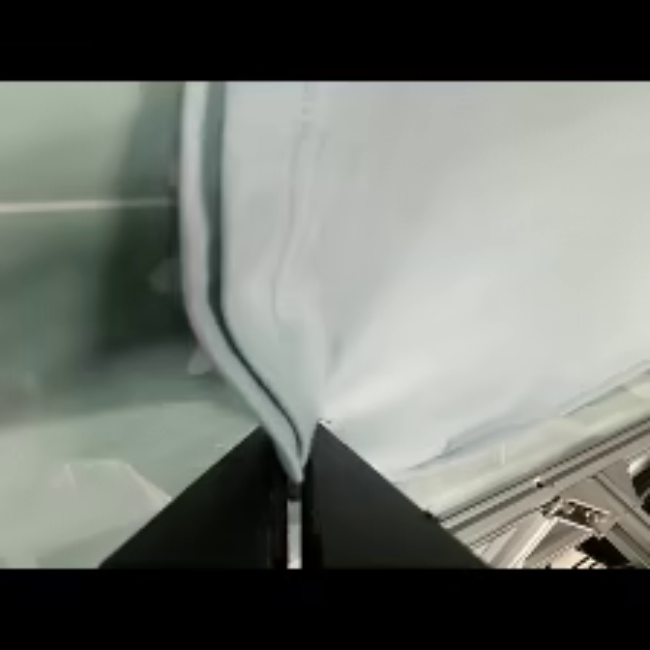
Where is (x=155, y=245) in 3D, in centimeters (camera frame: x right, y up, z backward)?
(-2.8, 1.7, -13.2)

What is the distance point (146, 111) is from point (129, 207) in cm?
1.8

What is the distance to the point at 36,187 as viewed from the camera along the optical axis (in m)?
0.11

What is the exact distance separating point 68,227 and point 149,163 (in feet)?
0.06

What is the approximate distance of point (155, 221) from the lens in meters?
0.13

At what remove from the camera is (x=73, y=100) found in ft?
0.34

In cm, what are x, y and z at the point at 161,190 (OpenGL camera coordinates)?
(-2.5, 2.6, -12.4)

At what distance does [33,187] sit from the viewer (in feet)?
0.36

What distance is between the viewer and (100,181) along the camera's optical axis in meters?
0.12

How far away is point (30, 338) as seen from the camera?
130mm

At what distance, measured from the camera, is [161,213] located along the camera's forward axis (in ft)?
0.42

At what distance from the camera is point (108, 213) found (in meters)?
0.12

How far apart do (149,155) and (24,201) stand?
0.02 m

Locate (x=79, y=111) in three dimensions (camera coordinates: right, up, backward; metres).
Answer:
(-0.034, 0.034, -0.106)

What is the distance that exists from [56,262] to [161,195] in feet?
0.07

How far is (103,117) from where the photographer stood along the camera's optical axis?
0.11 meters
